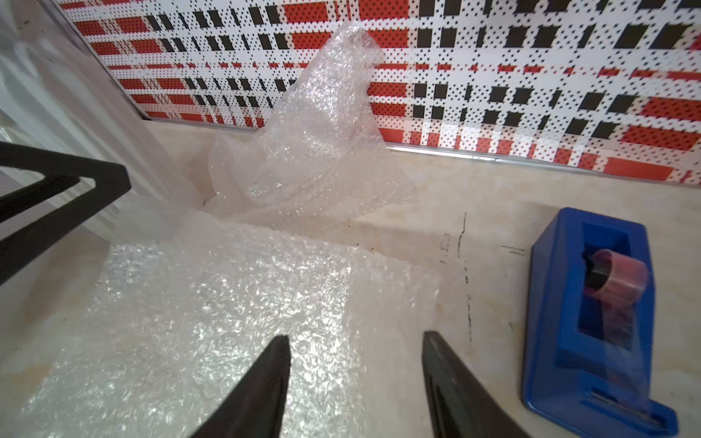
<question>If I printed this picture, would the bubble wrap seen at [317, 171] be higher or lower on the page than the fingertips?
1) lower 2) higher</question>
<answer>2) higher</answer>
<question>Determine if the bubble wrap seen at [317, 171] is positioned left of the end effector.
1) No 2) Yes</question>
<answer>2) Yes</answer>
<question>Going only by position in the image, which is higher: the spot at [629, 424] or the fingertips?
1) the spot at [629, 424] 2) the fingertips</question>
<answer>2) the fingertips</answer>
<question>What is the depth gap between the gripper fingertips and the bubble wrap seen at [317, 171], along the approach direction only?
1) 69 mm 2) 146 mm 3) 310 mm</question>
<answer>3) 310 mm</answer>
